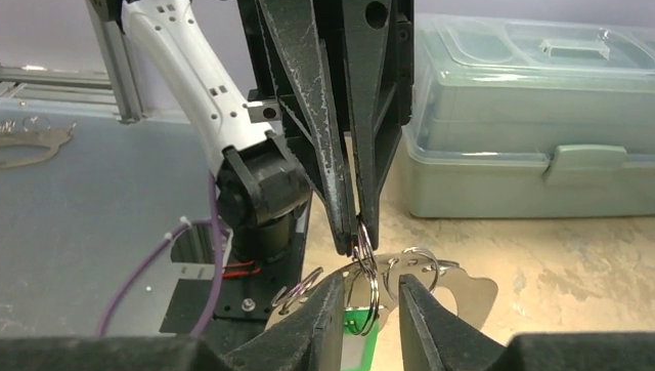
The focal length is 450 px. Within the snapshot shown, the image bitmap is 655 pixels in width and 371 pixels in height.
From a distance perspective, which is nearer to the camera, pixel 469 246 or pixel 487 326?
pixel 487 326

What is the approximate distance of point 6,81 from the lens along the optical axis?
0.90m

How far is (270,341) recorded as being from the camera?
83mm

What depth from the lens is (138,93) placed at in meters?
0.73

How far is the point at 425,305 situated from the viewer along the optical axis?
0.10 m

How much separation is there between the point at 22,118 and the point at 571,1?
33.00 inches

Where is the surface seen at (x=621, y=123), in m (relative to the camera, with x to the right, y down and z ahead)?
(0.345, -0.073, 0.485)

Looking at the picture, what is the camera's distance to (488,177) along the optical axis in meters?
0.53

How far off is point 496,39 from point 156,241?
18.68 inches

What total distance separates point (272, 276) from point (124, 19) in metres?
0.30

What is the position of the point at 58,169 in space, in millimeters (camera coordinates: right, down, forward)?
(-363, -21, 646)

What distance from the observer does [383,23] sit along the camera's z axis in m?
0.15

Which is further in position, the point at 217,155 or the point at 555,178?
the point at 555,178

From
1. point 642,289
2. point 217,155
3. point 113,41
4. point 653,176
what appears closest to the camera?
point 217,155

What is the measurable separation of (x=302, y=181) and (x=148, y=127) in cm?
38.5

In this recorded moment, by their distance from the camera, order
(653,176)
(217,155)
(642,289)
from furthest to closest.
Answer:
(653,176)
(642,289)
(217,155)

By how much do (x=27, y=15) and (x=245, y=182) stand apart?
67.7cm

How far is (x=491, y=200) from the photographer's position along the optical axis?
21.86 inches

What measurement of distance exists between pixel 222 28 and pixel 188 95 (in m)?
0.31

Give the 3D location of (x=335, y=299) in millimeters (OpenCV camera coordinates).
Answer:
(2, 28, 109)

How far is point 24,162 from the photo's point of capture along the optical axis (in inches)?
25.75

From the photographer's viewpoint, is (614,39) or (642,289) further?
(614,39)

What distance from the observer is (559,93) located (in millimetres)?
464
